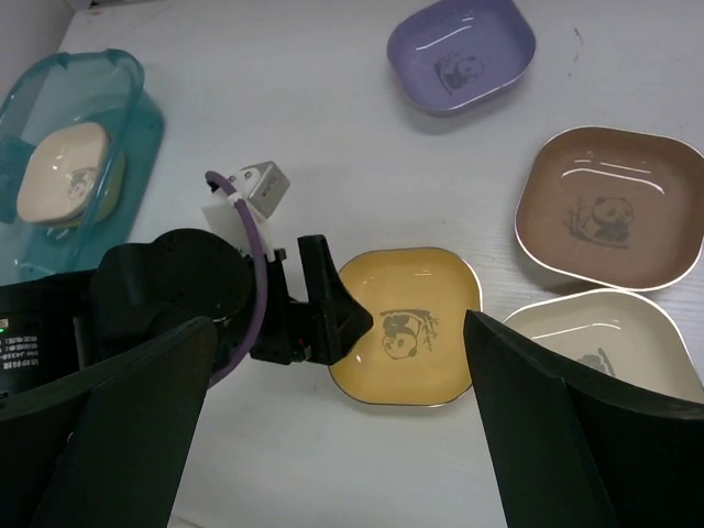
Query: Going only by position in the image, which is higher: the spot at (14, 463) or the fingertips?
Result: In the image, the fingertips appear higher than the spot at (14, 463).
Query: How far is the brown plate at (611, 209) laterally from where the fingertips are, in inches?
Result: Measured left/right from the fingertips, the brown plate at (611, 209) sits 10 in right.
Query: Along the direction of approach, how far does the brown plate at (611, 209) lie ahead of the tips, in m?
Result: Moving straight along its axis, the tool tip reaches the level of the brown plate at (611, 209) after 0.21 m.
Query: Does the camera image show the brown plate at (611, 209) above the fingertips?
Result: Yes.
